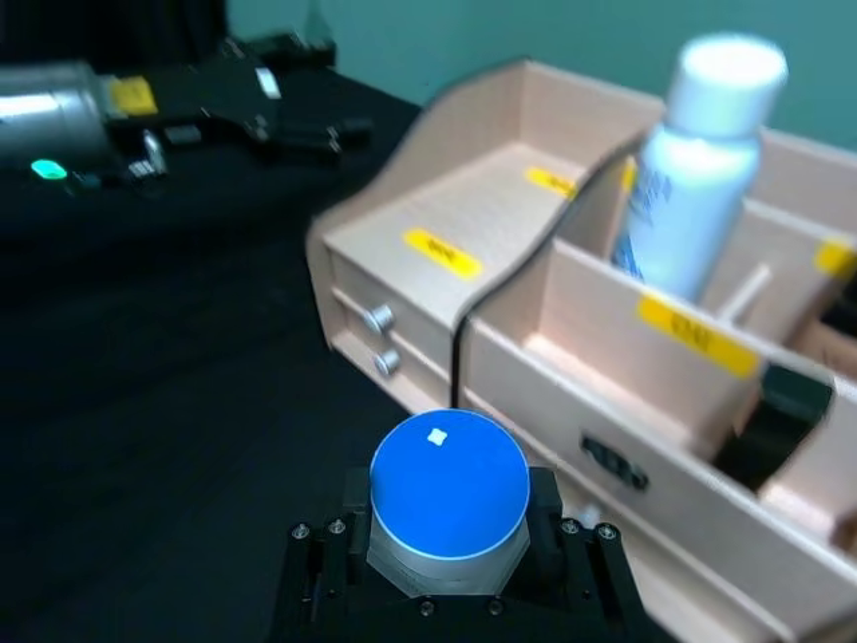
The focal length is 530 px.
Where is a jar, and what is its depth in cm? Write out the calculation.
Location: (447, 485)
Edges: (371, 503), (528, 503)
Size in pixels = 528 - 371 = 157 px
Real size: about 4.4 cm
Depth = focal length * real size / size in pixels = 530 * 4.4 / 157 = 14.9 cm
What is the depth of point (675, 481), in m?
0.186
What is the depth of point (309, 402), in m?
0.314
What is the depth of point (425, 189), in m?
0.332
